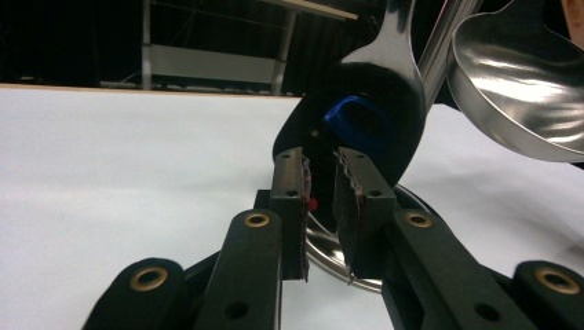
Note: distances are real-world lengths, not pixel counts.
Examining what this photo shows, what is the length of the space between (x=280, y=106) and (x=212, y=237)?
26.2 cm

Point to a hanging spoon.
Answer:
(393, 48)

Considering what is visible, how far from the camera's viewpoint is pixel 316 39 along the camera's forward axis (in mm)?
1833

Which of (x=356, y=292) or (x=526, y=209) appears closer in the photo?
(x=356, y=292)

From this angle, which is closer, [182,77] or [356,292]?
[356,292]

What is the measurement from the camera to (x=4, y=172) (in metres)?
0.188

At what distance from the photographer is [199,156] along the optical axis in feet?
0.841

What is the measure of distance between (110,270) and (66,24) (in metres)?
1.599

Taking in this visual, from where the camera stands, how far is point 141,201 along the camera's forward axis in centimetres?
19.4

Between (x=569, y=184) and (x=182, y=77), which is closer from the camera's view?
(x=569, y=184)

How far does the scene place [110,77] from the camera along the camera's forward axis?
1682mm

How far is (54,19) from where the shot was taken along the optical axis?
1315mm

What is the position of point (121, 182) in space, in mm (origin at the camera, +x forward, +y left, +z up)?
(205, 117, -12)

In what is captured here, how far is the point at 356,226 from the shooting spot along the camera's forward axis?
7.9 centimetres

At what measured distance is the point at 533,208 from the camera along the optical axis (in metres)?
0.327

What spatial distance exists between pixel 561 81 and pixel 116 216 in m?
0.320

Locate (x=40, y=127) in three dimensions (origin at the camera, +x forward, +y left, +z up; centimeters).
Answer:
(23.7, 20.1, 3.1)

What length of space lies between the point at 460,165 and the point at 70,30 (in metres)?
1.613
